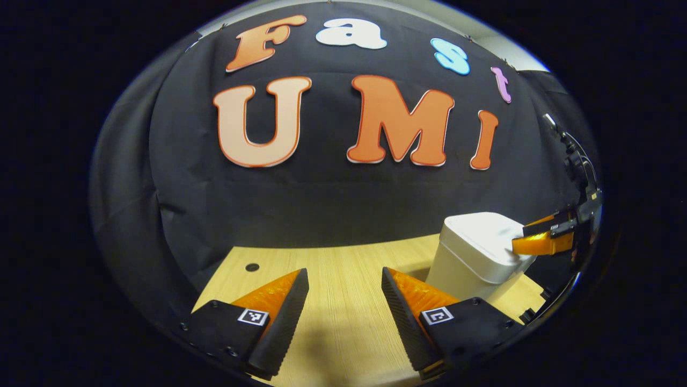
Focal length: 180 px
Of point <344, 112> and point <450, 293>, which sits deeper in the scene?
point <344, 112>
Of point <202, 237> and point <212, 154>, which sits deeper in the scene?
point <202, 237>
Of point <213, 179> and point <345, 251>, which sits deeper in the scene?
point <345, 251>
How far from the camera would you say point <277, 243> is? I need it in mm. Leave out the unit.
591
dist point <213, 179> to point <202, 237>? I need it in mm. Leave out the unit.
269
